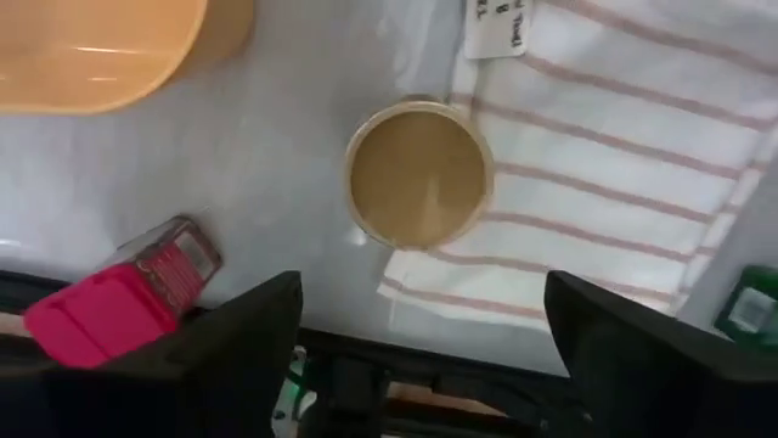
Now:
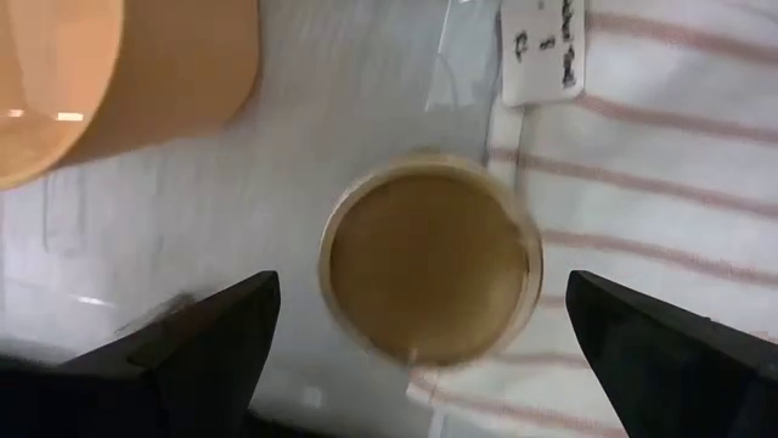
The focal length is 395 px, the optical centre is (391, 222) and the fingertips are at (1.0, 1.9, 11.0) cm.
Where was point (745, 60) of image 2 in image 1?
[644, 37]
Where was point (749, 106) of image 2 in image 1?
[645, 73]
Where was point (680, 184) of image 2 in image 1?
[591, 129]
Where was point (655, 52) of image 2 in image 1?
[583, 25]
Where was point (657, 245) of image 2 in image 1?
[573, 176]
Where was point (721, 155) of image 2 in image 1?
[623, 108]
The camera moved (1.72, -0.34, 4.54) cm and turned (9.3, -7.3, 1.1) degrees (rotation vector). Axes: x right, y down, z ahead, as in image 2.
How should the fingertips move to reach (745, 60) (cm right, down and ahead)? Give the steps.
Match in image 1: (644, 37)
Lens distortion: small
Without the rotation = (644, 37) rotated by (-9.3, 7.3, -1.1) degrees = (699, 92)
Disparity in x = 699 - 745 = -46 px
Pixels from centre = 699 - 391 = 308 px
Depth = (focal length * move right - pixels from centre * move ahead) / disparity = (395 * 1.72 - 308 * 4.54) / (-46) = (679.4 - 1398.32) / (-46) = -718.92 / (-46) = 15.6 cm
Right of the camera ≈ 14.2 cm
Down from the camera ≈ -6.5 cm
From the fingertips = (right, down, depth) - fingertips = (14.2, -6.5, 15.6) - (1.0, 1.9, 11.0) = (13.2, -8.4, 4.6) cm
Between the fingers? no
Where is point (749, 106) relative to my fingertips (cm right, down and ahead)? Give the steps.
Match in image 1: (645, 73)
Lens distortion: small
Without the rotation = (645, 73) rotated by (-9.3, 7.3, -1.1) degrees = (705, 127)
Disparity in x = 705 - 749 = -44 px
Pixels from centre = 705 - 391 = 314 px
Depth = (focal length * move right - pixels from centre * move ahead) / disparity = (395 * 1.72 - 314 * 4.54) / (-44) = (679.4 - 1425.56) / (-44) = -746.16 / (-44) = 17.0 cm
Right of the camera ≈ 15.6 cm
Down from the camera ≈ -5.1 cm
From the fingertips = (right, down, depth) - fingertips = (15.6, -5.1, 17.0) - (1.0, 1.9, 11.0) = (14.6, -7.0, 6.0) cm
Between the fingers? no
